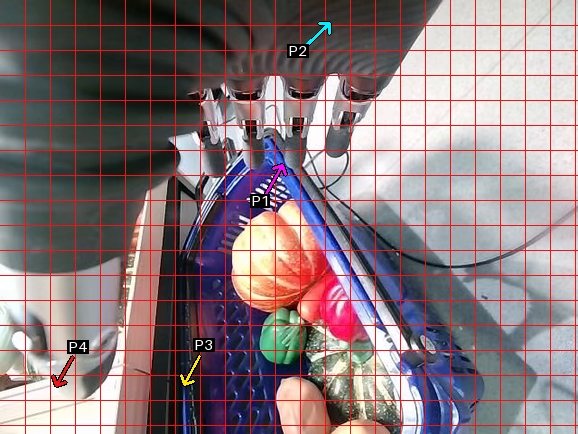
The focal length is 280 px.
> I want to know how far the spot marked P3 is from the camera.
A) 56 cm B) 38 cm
B)
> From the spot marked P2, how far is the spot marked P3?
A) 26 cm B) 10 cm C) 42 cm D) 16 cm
C)
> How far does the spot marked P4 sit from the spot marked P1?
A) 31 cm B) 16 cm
A)
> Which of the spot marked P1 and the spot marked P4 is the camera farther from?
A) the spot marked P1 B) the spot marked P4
A)
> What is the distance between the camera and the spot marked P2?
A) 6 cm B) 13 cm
A)
